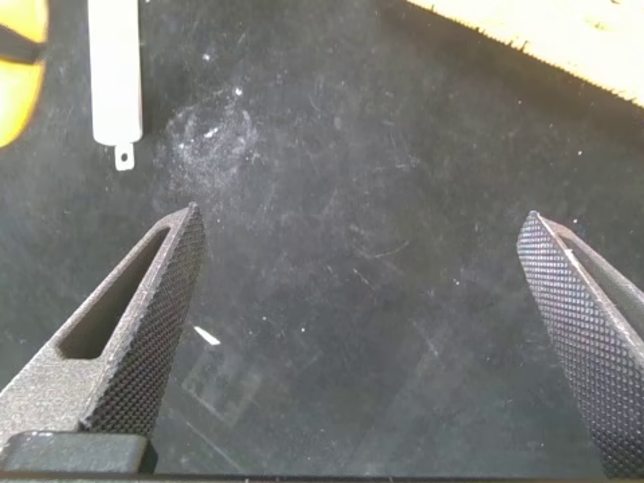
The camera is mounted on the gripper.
The distance between the lens and the point at (330,463) is 29 centimetres.
The point at (161,297) appears at a camera distance of 10 centimetres.
The case at pixel (117,66) appears at a camera distance of 34 centimetres.
The estimated depth of the point at (317,314) from the camera is 30 centimetres.
The camera sees the point at (450,89) at a depth of 28 centimetres.
The distance from the camera to the point at (415,78) is 28 centimetres.
Seen from the camera, the point at (231,305) lies at a depth of 32 centimetres.
